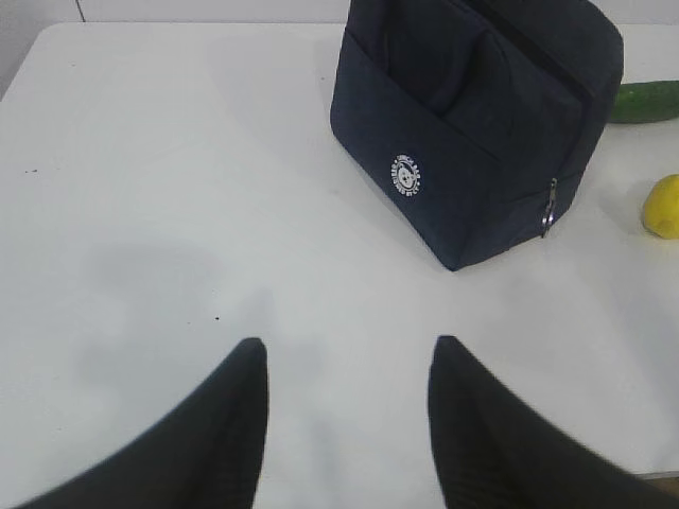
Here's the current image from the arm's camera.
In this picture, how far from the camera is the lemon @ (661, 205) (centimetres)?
46.4 cm.
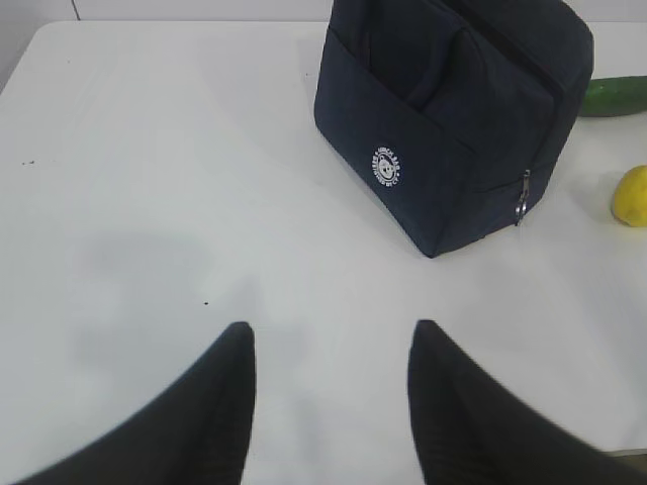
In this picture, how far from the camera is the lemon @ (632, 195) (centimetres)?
46.1 cm.
